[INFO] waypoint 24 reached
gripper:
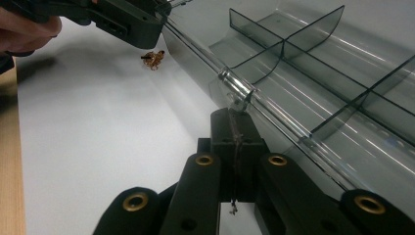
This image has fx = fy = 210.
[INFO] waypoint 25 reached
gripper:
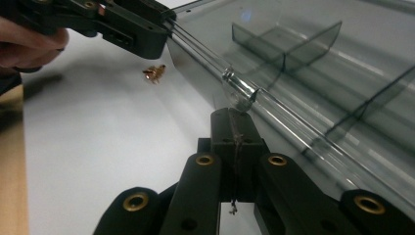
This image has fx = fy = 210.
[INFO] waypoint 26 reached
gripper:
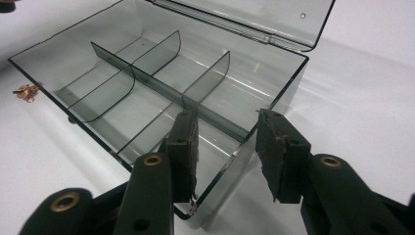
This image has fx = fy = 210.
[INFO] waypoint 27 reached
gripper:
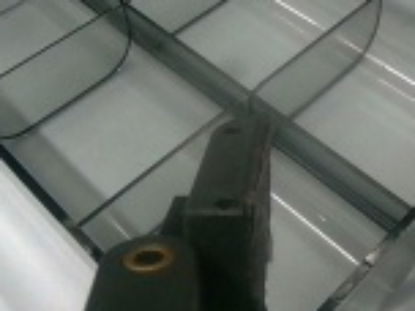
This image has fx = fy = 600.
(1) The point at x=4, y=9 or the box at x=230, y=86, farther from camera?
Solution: the point at x=4, y=9
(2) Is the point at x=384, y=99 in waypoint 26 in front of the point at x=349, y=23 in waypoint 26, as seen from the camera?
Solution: yes
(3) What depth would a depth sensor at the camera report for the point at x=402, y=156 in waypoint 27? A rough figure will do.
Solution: 17 cm
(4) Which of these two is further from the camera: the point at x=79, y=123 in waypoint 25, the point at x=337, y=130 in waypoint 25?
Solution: the point at x=79, y=123 in waypoint 25
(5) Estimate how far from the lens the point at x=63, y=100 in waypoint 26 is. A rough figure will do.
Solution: 19 cm
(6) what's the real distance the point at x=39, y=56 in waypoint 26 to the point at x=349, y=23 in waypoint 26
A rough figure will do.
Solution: 30 cm
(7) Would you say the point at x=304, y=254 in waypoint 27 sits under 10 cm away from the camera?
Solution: no
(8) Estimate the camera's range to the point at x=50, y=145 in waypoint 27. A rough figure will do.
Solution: 19 cm
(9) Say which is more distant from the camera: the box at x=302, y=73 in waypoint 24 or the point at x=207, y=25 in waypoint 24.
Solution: the point at x=207, y=25 in waypoint 24
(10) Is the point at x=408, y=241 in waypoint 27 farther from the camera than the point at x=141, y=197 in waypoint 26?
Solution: yes
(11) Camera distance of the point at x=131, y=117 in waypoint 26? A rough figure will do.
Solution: 17 cm
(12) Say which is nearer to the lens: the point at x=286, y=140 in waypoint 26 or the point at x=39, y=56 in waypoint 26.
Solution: the point at x=286, y=140 in waypoint 26
